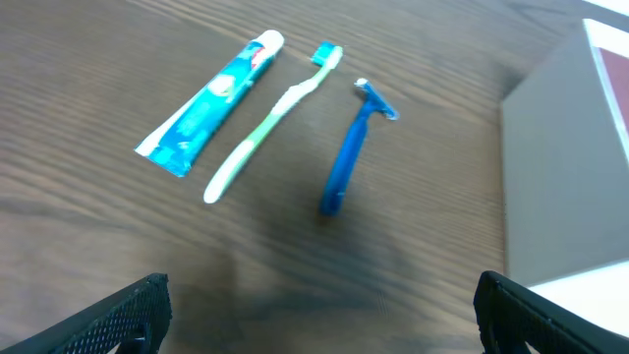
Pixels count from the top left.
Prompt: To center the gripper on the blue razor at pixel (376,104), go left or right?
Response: Right

